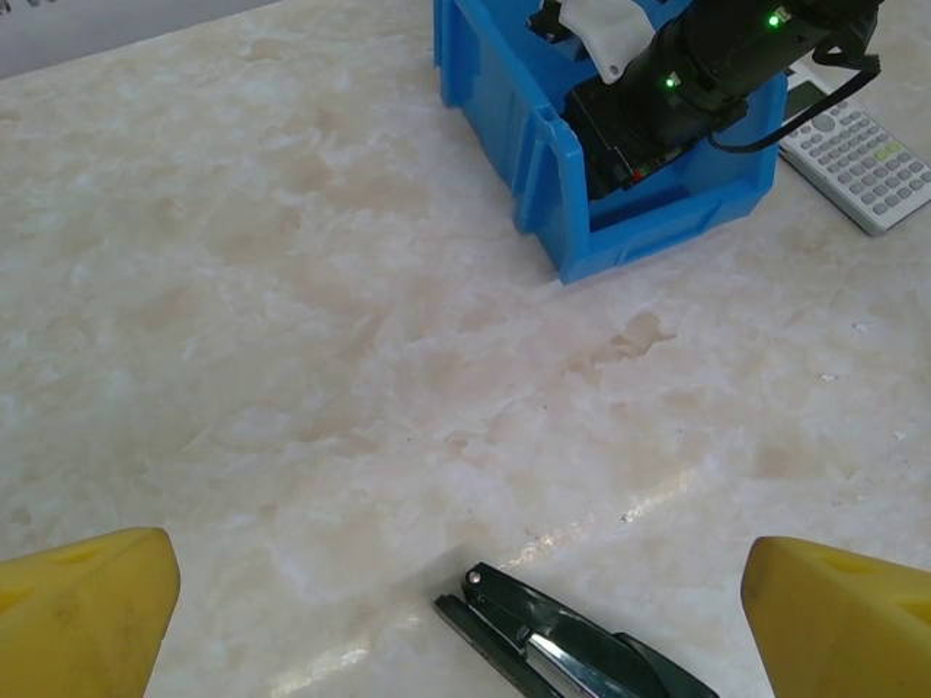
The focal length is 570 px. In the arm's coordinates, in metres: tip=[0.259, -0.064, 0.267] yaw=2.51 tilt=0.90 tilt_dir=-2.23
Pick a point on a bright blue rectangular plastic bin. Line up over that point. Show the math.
Bright blue rectangular plastic bin: at (502, 73)
Going straight down, the gripper lands at: (442, 604)
Gap right in the image ≈ 0.031 m
Gap up in the image ≈ 0.299 m
Image right, in the arm's axes = (cos(yaw), sin(yaw)) = (cos(2.51), sin(2.51)) = (-0.807, 0.590)
Image up, in the arm's axes = (-sin(yaw), cos(yaw)) = (-0.590, -0.807)
Move = gap right × image right + gap up × image up = 0.031 × (-0.807, 0.590) + 0.299 × (-0.590, -0.807) = (-0.201, -0.223) m
Goal = tip + move = (0.259, -0.064) + (-0.201, -0.223) = (0.058, -0.287) m
Distance to move = √((-0.201)² + (-0.223)²) = 0.300 m
Lined up to begin with (within 0.02 m)? 0.300 ≥ 0.02, so no
